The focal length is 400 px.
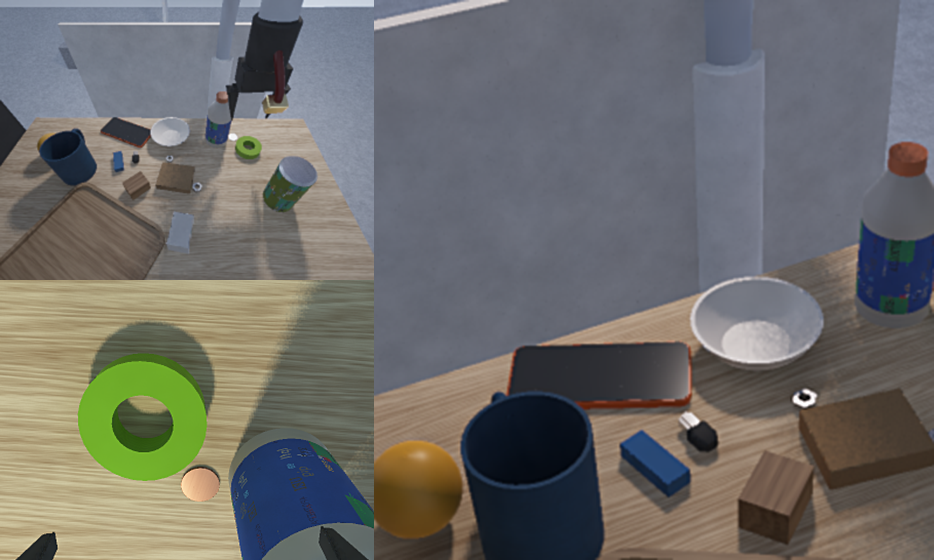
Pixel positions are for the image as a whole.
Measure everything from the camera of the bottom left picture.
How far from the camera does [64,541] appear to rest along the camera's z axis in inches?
10.10

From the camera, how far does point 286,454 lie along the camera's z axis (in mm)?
196

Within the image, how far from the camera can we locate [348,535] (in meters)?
0.14

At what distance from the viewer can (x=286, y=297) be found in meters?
0.20

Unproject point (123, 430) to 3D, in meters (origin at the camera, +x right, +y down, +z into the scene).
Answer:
(-0.036, 0.006, 0.224)

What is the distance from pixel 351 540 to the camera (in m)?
0.13

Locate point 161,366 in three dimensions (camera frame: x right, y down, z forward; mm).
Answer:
(-12, -26, 195)

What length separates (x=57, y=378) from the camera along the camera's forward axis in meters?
0.22

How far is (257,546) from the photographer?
6.16 inches

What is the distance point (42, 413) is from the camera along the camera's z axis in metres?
0.23

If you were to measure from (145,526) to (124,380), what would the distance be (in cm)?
10.4

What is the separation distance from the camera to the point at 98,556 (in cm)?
26.1

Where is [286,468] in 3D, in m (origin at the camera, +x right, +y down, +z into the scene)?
(0.047, 0.023, 0.185)
